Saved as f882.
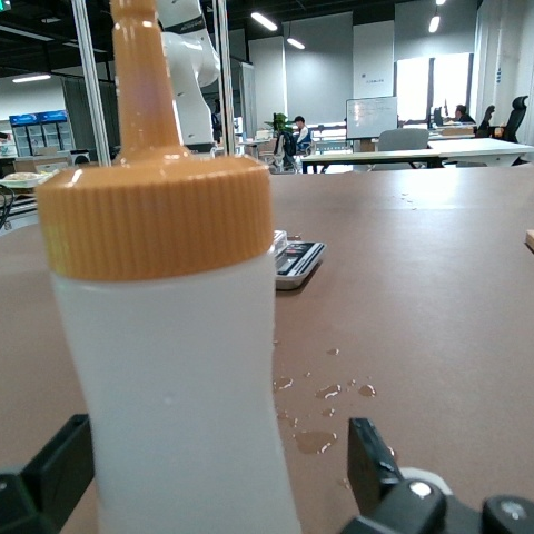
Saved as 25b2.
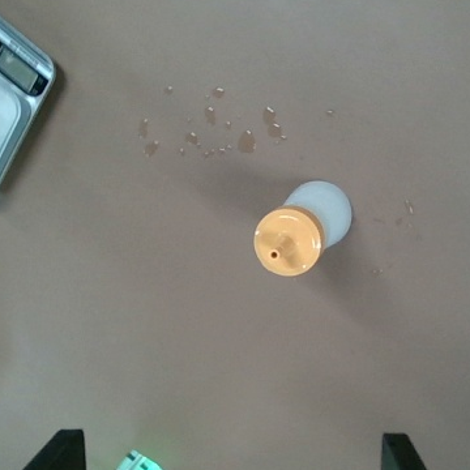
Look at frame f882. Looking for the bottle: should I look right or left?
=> left
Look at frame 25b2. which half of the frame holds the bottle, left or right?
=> right
